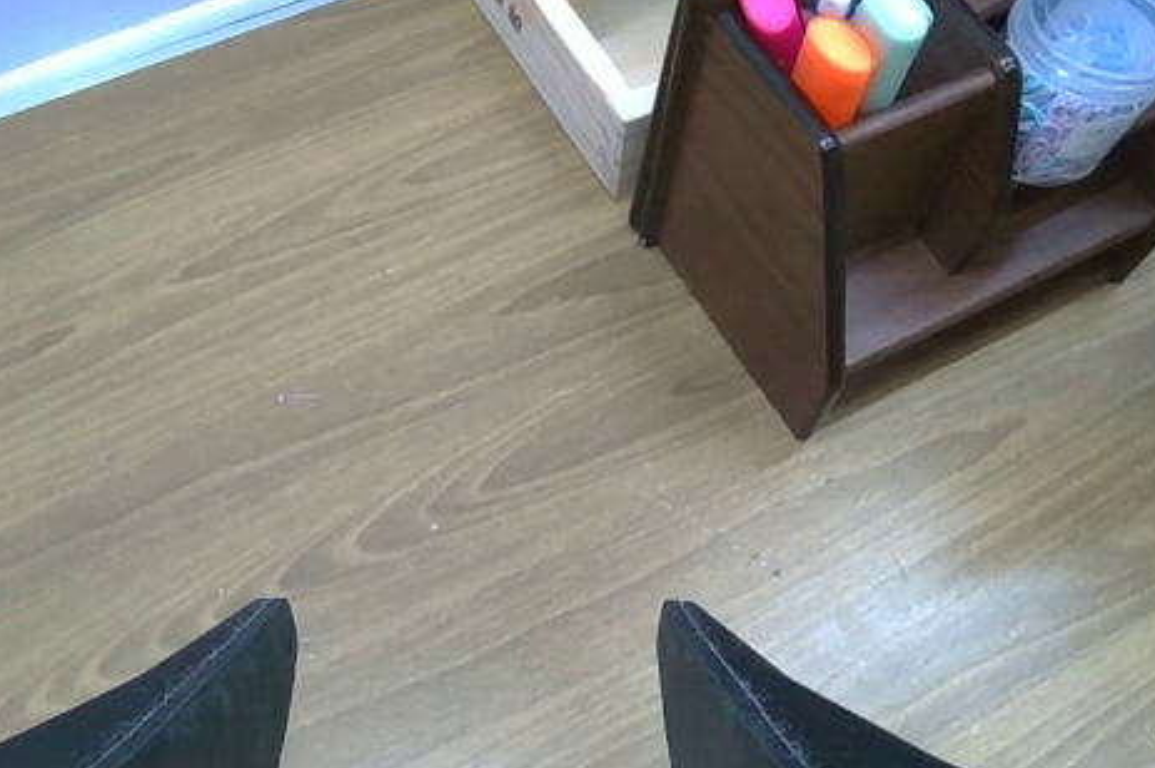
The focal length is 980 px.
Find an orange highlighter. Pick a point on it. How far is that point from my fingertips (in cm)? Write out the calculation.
Where the fingertips would meet: at (473, 624), depth ≈ 14.9 cm
Orange highlighter: at (839, 63), depth ≈ 31.0 cm
Forward = object depth − fingertip depth = 31.0 − 14.9 = 16.1 cm
Right of the fingertips ≈ 11.0 cm
Down from the fingertips ≈ -15.9 cm
Straight-line distance = √(forward² + right² + down²) = √(16.1² + 11.0² + (-15.9)²) = 25.2 cm
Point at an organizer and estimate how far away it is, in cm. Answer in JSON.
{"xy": [834, 250], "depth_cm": 34.3}
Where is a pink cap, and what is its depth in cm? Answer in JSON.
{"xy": [767, 1], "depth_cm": 32.8}
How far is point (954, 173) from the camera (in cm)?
37.3
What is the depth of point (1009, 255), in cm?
40.5
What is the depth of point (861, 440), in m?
0.421
